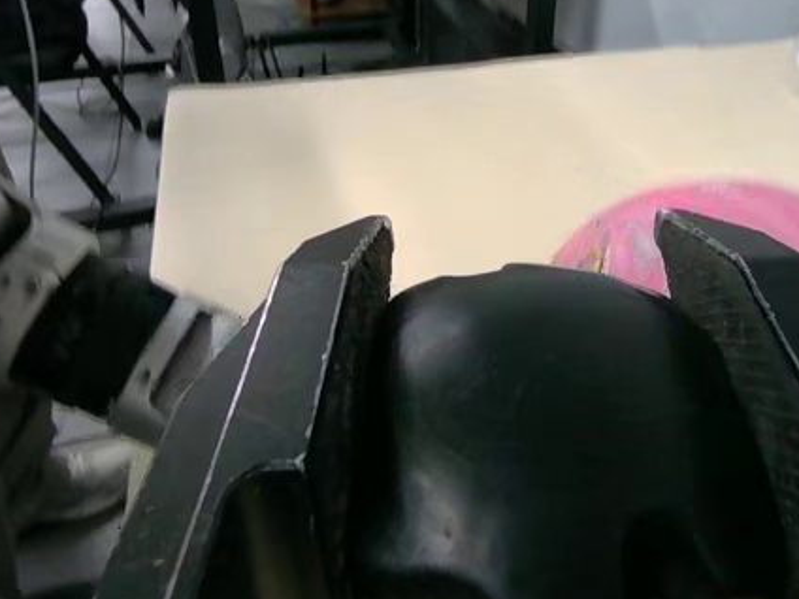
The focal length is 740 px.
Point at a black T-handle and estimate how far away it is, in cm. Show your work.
Pixel: (528, 445)
Edge pixels: (358, 457), (760, 457)
Size in the image = 760 − 358 = 402 px
Physical size ≈ 3.8 cm
Depth = focal length × physical size / size in the image = 740 × 3.8 / 402 = 7.0 cm
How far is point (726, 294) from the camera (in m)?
0.077
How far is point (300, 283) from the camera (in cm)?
7.5
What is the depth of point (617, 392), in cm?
7.1
